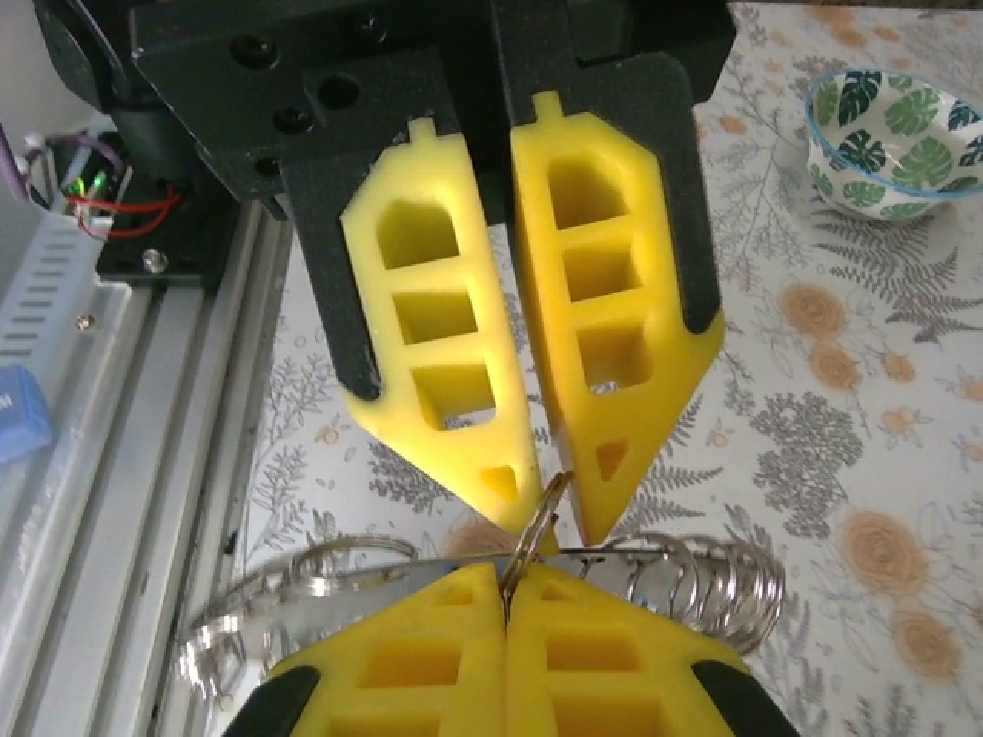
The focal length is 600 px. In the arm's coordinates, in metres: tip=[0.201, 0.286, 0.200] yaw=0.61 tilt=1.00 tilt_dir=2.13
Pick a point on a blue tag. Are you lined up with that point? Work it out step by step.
Blue tag: at (25, 426)
Going straight down, the gripper lands at: (466, 688)
Offset right in the picture ≈ -0.210 m
Offset up in the picture ≈ 0.109 m
Picture right, in the arm's axes = (cos(yaw), sin(yaw)) = (cos(0.61), sin(0.61)) = (0.820, 0.573)
Picture up, in the arm's axes = (-sin(yaw), cos(yaw)) = (-0.573, 0.820)
Move = offset right * picture right + offset up * picture up = -0.210 * (0.820, 0.573) + 0.109 * (-0.573, 0.820) = (-0.235, -0.031) m
Target = tip + move = (0.201, 0.286) + (-0.235, -0.031) = (-0.034, 0.255) m
Distance to move = sqrt((-0.235)^2 + (-0.031)^2) = 0.237 m
Lined up (within 0.02 m)? 0.237 >= 0.02, so no
